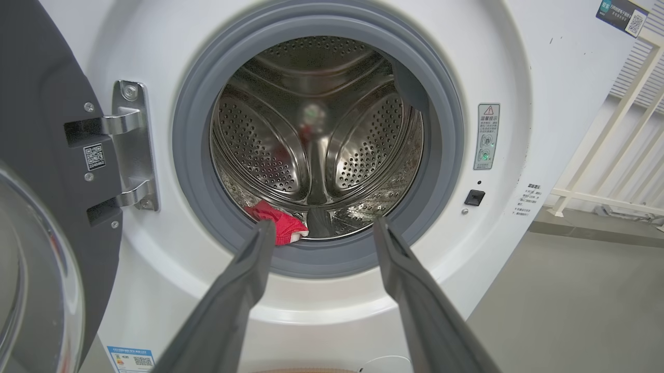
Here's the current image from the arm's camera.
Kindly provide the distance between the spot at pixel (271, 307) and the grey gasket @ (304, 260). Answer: Estimated: 9.2 cm.
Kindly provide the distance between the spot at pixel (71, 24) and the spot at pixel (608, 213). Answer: Estimated: 224.7 cm.
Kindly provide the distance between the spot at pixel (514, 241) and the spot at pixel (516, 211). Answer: Estimated: 5.4 cm.
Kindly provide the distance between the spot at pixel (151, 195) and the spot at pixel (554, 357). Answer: Estimated: 102.2 cm.
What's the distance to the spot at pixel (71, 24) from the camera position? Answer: 19.1 cm.
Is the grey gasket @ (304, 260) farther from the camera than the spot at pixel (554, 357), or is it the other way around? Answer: Farther: the spot at pixel (554, 357)
